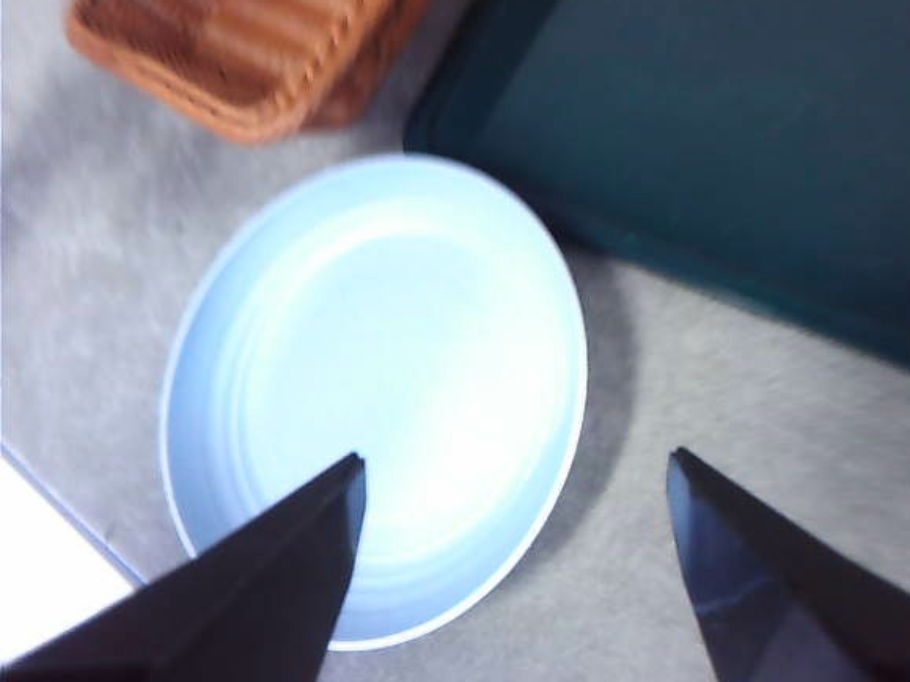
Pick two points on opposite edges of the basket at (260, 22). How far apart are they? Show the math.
Real size ~ 17.4 cm
Edges: (68, 35), (409, 35)
Size in the image = 409 - 68 = 341 px
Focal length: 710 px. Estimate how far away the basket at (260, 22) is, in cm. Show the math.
Depth = focal length * real size / size in the image = 710 * 17.4 / 341 = 36.2 cm
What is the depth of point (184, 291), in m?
0.371
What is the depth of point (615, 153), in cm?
29.8
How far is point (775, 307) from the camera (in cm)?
25.4
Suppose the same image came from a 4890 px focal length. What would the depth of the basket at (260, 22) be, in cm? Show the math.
Depth = focal length * real size / size in the image = 4890 * 17.4 / 341 = 249.5 cm
